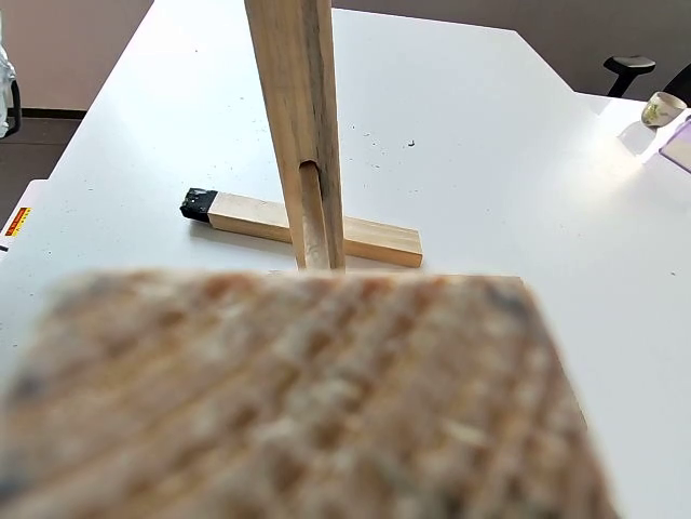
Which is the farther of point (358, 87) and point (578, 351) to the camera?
point (358, 87)

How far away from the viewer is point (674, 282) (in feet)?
1.109

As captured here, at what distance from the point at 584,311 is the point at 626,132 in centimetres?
39.8

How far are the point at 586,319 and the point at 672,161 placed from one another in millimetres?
382

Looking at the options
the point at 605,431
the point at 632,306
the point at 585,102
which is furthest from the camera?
the point at 585,102

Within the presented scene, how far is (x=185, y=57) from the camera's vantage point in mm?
469

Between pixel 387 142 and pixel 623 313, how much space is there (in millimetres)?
310

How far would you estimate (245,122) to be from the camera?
1.318ft

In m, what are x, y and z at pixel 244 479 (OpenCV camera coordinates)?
(-0.032, 0.068, 0.112)

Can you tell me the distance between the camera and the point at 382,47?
0.564 m

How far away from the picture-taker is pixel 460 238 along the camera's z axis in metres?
0.337

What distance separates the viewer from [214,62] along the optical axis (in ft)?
1.544

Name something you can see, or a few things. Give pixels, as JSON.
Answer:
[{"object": "held leg", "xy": [293, 401]}]

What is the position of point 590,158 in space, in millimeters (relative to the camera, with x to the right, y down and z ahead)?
(347, -165, 451)

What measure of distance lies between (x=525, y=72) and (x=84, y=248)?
70.9 cm

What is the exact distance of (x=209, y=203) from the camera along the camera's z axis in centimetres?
30.2

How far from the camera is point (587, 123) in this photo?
1.659 ft

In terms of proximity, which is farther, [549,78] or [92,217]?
[549,78]
